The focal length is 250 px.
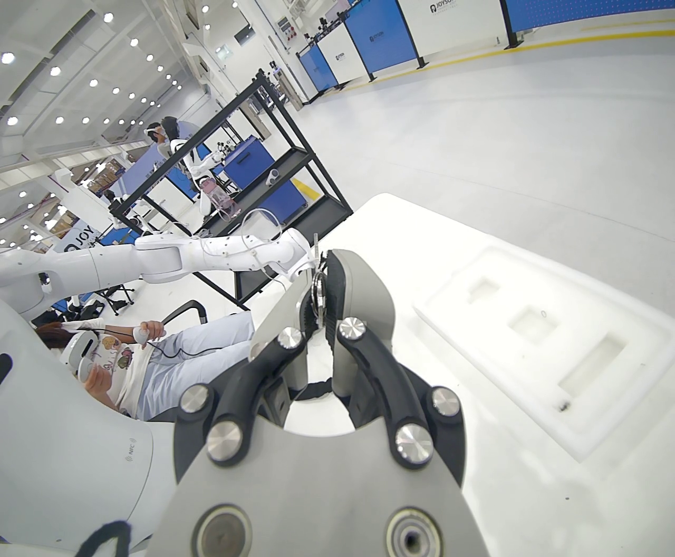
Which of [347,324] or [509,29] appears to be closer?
[347,324]

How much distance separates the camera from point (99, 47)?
3894mm

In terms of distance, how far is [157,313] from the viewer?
315.2 centimetres

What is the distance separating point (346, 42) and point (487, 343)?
5.514 m

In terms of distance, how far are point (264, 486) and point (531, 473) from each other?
409 millimetres

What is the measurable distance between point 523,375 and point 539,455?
9.8 centimetres

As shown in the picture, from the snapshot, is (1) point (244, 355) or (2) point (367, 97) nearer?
(1) point (244, 355)

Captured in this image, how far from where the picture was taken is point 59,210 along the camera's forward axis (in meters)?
4.854

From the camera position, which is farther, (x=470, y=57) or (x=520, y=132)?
(x=470, y=57)

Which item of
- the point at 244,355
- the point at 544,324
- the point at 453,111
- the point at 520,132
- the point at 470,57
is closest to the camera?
the point at 544,324

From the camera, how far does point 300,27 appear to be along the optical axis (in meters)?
4.873

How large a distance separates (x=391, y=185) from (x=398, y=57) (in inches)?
121.79

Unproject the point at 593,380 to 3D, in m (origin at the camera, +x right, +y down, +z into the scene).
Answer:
(0.331, 0.145, 0.280)

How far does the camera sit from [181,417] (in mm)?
65

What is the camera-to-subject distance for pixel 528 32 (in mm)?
2341

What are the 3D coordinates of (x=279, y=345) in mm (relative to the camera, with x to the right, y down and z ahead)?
(-16, 26, 81)

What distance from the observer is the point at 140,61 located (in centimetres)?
496.7

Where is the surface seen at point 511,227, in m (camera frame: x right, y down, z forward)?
(0.881, -0.181, 1.175)

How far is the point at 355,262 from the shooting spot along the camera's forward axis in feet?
0.350

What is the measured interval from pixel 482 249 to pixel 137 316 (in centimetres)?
438.1

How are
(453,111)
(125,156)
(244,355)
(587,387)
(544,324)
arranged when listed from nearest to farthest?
(587,387)
(544,324)
(244,355)
(453,111)
(125,156)

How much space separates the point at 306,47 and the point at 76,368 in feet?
21.219

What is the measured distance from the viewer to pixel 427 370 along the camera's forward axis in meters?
0.428
